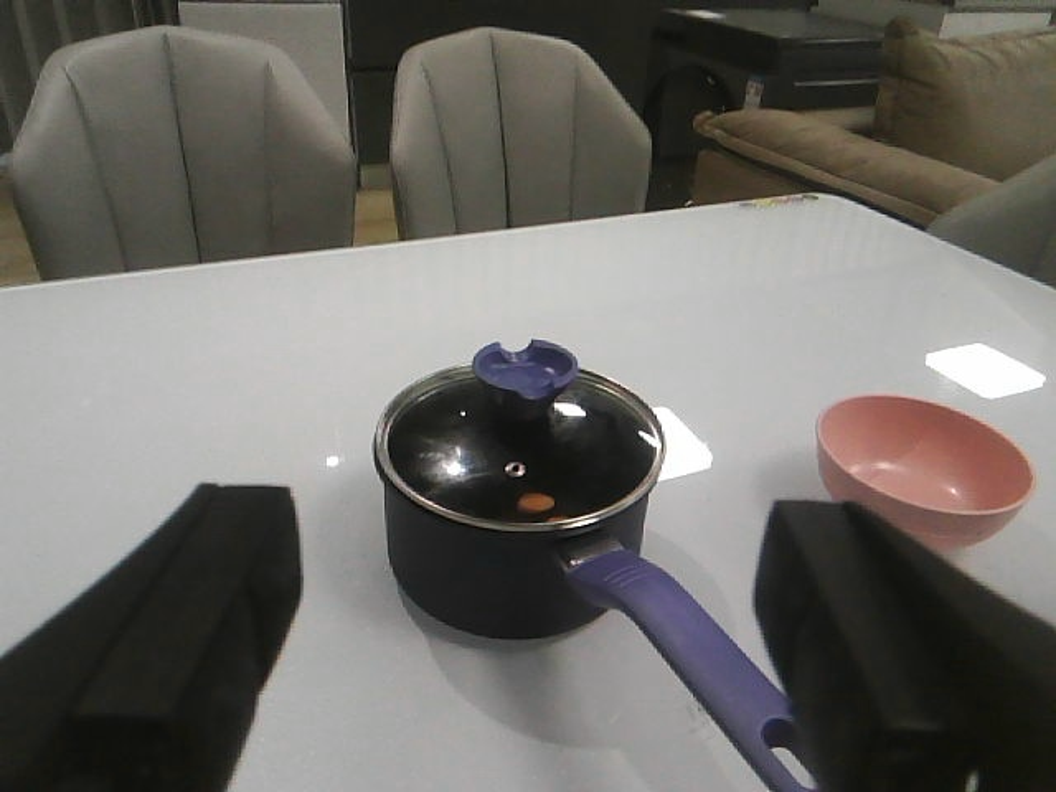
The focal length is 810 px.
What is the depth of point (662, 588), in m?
0.364
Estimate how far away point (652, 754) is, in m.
0.400
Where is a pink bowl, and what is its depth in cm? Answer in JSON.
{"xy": [936, 471], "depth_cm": 57.6}
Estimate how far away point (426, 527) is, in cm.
43.4
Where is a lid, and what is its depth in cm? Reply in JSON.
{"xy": [515, 441], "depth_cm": 46.1}
